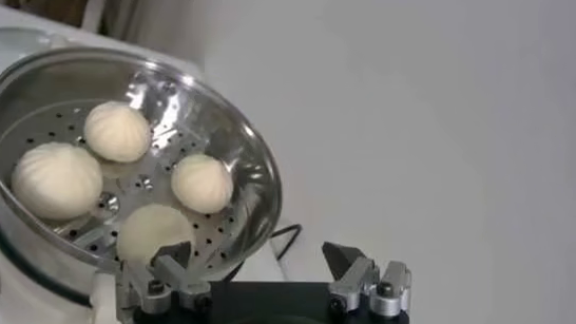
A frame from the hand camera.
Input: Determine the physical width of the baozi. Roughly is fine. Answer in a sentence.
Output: It measures about 74 mm.
